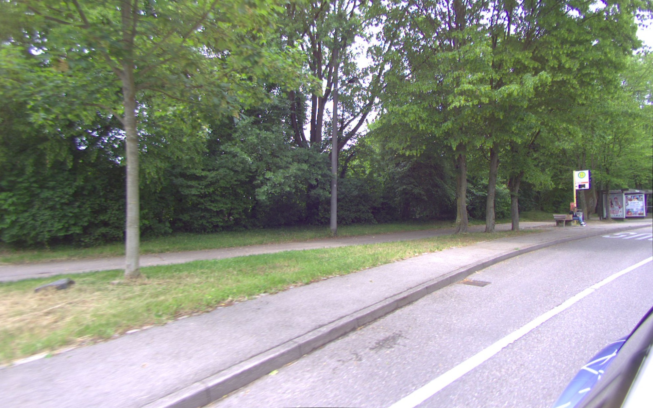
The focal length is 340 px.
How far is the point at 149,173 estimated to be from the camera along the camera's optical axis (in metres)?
10.5

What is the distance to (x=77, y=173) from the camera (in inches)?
436

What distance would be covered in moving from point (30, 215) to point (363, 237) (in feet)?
39.0

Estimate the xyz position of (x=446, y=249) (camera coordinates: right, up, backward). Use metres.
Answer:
(3.62, -1.38, -9.83)

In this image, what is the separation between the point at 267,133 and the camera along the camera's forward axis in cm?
1435

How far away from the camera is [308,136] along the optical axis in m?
23.1

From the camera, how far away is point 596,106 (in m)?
13.5

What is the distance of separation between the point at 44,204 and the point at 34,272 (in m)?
3.82

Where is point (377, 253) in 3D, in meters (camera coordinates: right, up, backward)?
(1.42, -1.32, -8.68)

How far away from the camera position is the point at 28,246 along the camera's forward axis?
1052 cm

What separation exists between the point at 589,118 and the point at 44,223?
19.1 m

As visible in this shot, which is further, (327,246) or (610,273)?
(327,246)

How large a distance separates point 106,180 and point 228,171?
4501mm

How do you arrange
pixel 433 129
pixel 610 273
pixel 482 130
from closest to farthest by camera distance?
1. pixel 610 273
2. pixel 433 129
3. pixel 482 130

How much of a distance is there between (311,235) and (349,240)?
213 cm

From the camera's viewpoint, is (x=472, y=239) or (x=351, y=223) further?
(x=351, y=223)

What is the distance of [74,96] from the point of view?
5777 millimetres

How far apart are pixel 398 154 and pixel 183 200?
979 centimetres

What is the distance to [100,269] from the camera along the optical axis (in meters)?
8.00

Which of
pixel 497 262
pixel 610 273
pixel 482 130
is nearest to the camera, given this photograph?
pixel 610 273

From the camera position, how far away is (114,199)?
1335 centimetres

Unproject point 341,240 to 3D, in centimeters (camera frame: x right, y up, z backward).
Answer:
(81, -164, -1434)

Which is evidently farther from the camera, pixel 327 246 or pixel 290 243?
pixel 290 243
